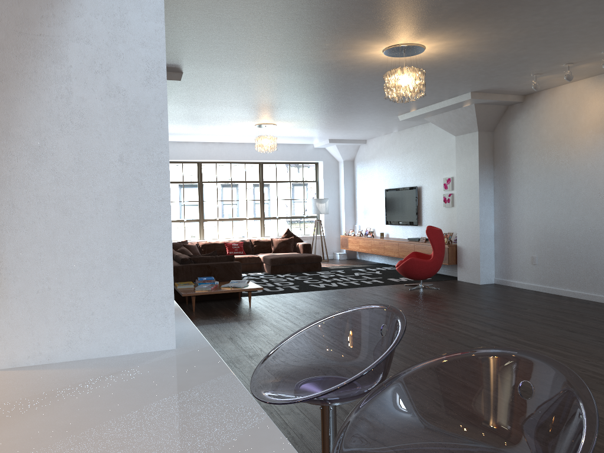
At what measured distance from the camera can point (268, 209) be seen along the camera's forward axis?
13.5 metres

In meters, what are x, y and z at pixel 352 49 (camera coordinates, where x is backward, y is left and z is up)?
(-5.48, -0.53, 1.85)

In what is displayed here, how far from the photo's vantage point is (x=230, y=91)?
724 cm

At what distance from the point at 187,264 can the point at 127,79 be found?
20.4ft

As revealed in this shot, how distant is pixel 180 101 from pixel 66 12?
6.35 meters

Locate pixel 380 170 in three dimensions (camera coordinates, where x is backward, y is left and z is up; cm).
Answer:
(-1232, -184, 133)

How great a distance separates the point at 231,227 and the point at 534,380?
1228cm

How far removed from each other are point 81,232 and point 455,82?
6.32m

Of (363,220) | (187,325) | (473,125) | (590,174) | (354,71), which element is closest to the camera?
(187,325)

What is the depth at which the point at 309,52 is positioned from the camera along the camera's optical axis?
552 cm

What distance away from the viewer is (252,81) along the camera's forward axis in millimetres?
6733

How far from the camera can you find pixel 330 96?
7745 millimetres

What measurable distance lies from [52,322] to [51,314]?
3cm

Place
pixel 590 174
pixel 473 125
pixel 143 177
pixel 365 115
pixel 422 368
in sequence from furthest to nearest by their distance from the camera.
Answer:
pixel 365 115
pixel 473 125
pixel 590 174
pixel 143 177
pixel 422 368

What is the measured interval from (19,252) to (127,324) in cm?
41

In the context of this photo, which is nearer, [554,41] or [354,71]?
[554,41]

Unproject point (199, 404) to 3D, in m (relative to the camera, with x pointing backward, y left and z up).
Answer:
(-1.31, 0.26, -0.45)

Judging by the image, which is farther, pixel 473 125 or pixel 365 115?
pixel 365 115

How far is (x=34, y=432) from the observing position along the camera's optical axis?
1.17 m

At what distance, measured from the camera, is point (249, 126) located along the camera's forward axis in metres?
10.3

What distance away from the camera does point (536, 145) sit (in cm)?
787

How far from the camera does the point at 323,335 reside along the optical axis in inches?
73.1

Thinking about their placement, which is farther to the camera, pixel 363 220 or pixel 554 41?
pixel 363 220
